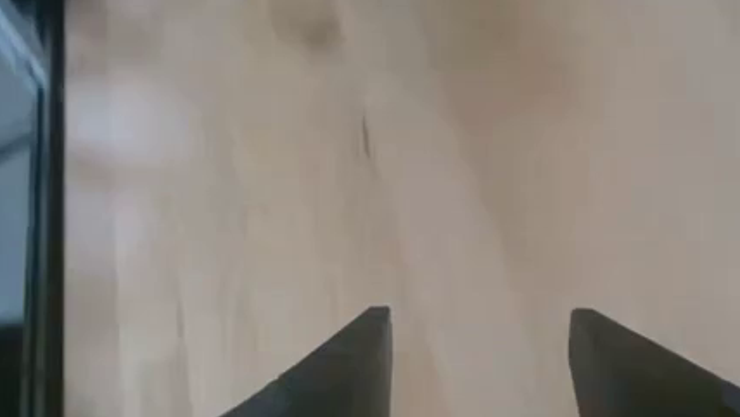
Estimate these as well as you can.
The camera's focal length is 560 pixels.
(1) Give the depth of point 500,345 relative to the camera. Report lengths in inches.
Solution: 10.2 in
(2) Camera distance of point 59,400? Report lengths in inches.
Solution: 14.7 in
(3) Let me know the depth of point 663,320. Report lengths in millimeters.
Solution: 230 mm
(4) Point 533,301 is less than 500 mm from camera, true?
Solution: yes
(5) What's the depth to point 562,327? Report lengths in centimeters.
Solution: 24.9 cm
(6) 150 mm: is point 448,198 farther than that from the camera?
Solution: yes
